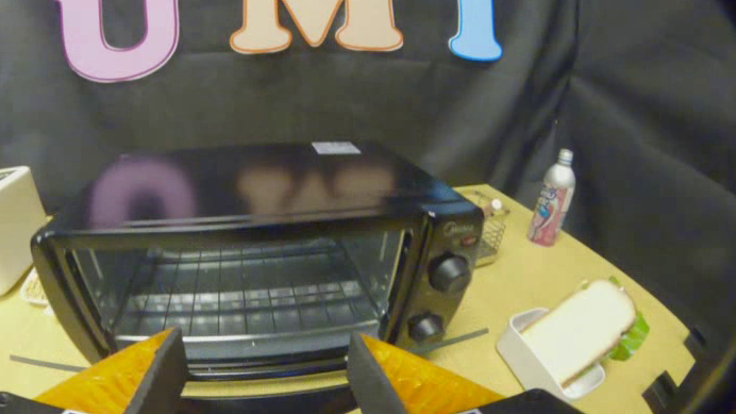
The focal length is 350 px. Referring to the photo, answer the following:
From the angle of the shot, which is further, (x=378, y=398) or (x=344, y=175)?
(x=344, y=175)

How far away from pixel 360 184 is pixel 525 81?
31.40 inches

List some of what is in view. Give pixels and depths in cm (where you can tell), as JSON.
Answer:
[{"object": "small white rectangular dish", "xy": [523, 353], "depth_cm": 31.2}, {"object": "small wire holder", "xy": [491, 226]}, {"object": "wire rack", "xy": [241, 300]}, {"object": "slim pink-and-white bottle", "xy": [552, 199], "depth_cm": 59.1}]

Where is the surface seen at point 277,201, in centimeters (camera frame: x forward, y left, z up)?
(23.7, 6.3, 0.4)

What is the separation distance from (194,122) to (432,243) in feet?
1.822

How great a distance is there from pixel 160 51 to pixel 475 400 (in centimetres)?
70.5

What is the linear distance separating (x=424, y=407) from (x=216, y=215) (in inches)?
7.02

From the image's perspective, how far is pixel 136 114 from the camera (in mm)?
541

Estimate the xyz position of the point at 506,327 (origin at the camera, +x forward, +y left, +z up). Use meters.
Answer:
(0.345, -0.162, -0.148)

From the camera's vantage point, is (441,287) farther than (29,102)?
No

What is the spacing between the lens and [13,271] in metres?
0.284

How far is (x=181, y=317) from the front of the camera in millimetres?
291

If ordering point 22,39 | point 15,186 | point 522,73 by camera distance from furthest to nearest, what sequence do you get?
point 522,73 > point 22,39 > point 15,186

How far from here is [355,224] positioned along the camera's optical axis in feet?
0.746

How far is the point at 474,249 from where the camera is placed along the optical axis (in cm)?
27.2

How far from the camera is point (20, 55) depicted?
0.367 m

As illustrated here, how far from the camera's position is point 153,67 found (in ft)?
1.676

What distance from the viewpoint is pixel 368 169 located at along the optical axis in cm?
32.0
